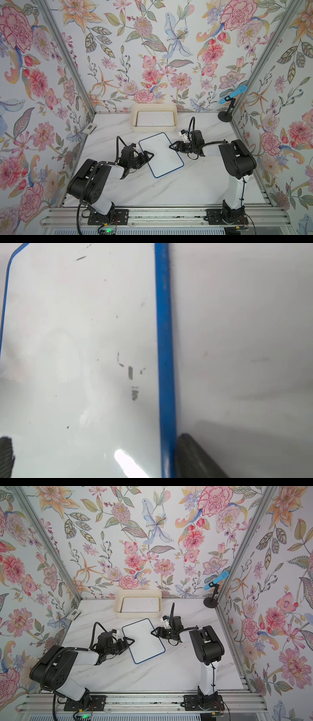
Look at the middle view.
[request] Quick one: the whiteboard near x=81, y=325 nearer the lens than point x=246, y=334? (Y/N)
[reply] N
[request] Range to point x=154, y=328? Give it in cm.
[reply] The camera is 11.8 centimetres from point x=154, y=328.
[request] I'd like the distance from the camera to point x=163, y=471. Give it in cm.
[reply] The camera is 11.3 centimetres from point x=163, y=471.
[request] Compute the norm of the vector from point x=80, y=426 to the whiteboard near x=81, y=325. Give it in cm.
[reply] About 6.3 centimetres apart.
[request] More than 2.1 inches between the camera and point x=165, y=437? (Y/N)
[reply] Y
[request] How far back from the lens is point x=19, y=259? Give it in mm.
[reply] 219 millimetres from the camera.
